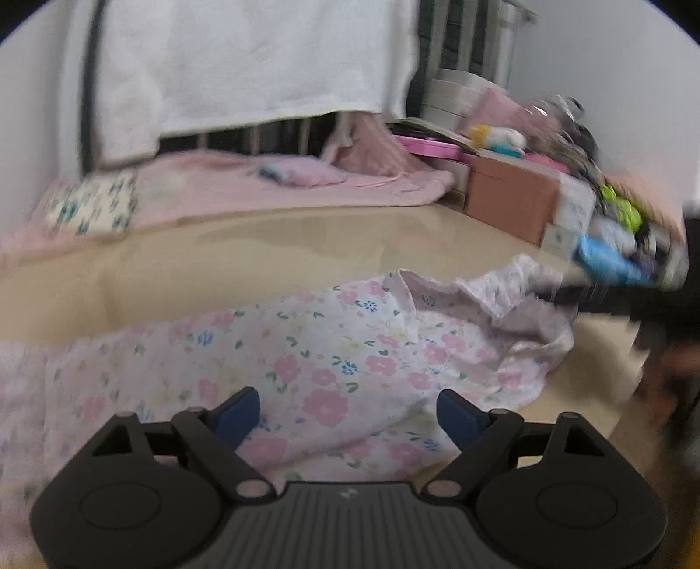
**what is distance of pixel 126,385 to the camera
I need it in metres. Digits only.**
0.147

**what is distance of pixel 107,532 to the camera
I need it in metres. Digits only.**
0.038

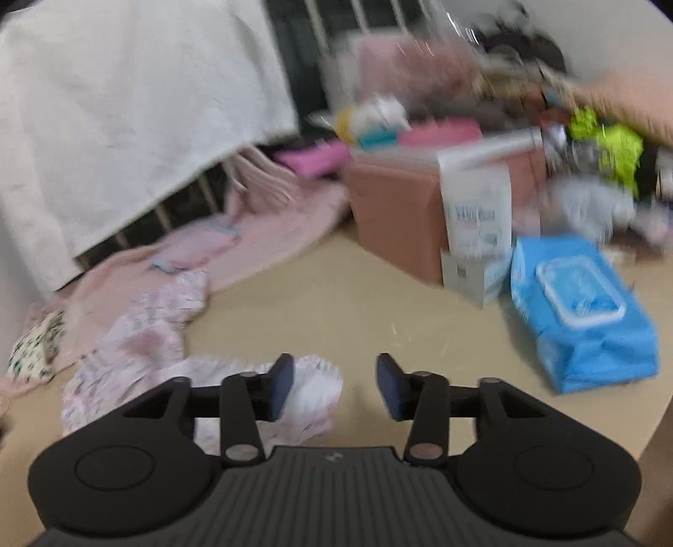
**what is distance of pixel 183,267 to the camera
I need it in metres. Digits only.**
0.583

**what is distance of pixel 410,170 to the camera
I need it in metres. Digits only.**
0.327

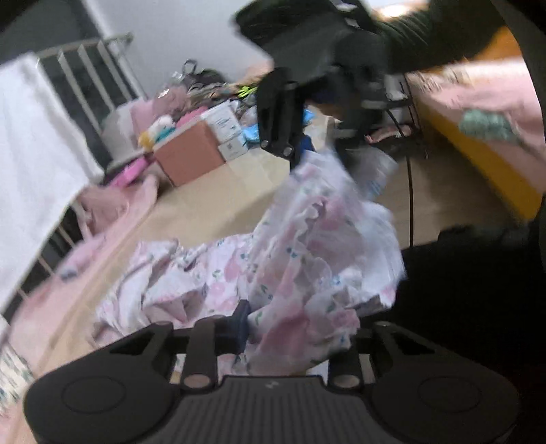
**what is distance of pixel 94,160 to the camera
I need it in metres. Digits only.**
0.721

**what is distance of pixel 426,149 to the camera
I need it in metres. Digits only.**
1.393

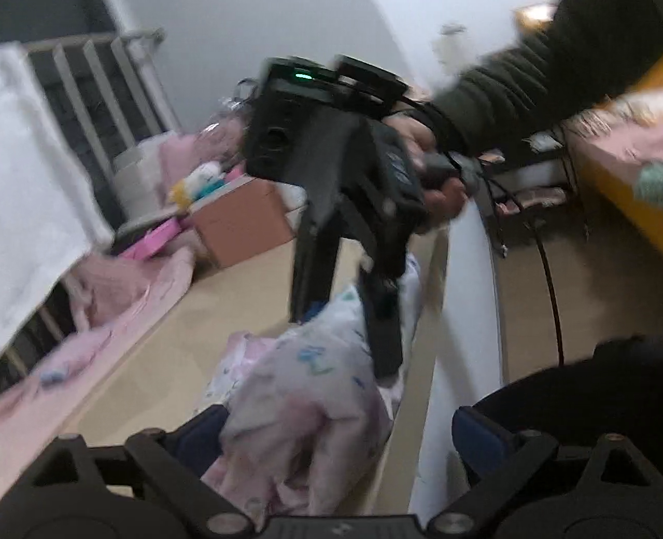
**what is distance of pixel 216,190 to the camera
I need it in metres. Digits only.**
0.718

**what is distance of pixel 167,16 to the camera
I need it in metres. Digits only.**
1.130

